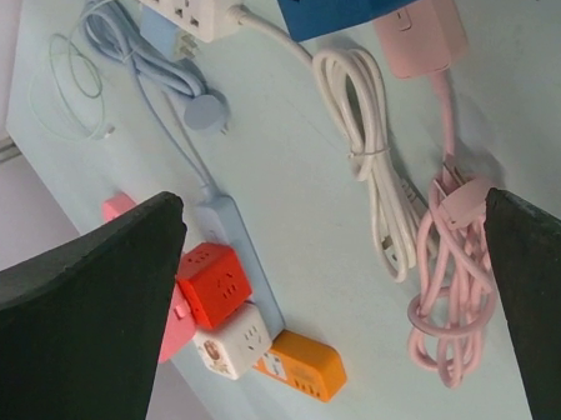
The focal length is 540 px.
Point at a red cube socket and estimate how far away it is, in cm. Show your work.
Position in the image: (211, 278)
Opposite edges: (196, 247), (229, 315)
Size in pixels = √((229 − 196)² + (315 − 247)²) = 76 px
True size ≈ 7.7 cm
Distance = focal length × true size / size in pixels = 540 × 7.7 / 76 = 54.7 cm
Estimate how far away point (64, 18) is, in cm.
62.8
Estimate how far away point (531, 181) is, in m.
0.337
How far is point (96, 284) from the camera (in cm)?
9.4
